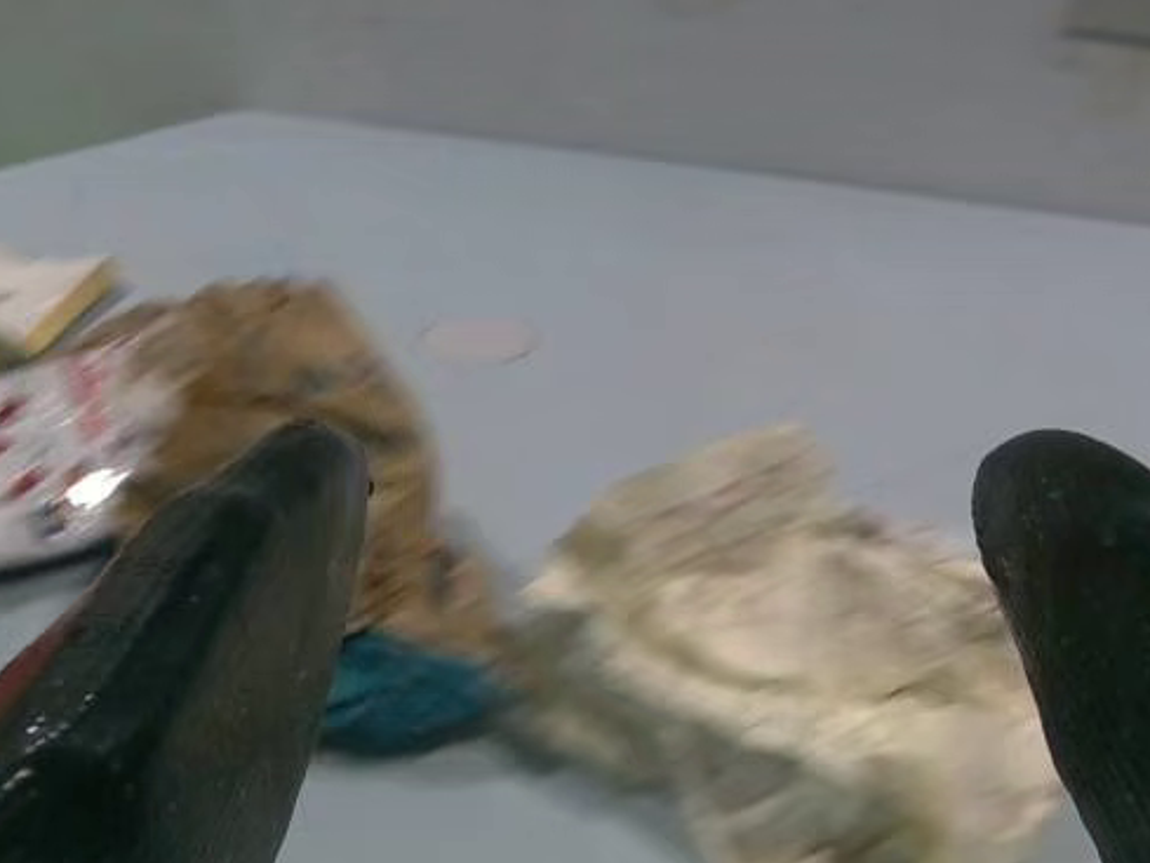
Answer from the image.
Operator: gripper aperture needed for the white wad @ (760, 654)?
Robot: 11 cm
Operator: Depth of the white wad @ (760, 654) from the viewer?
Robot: 21 cm
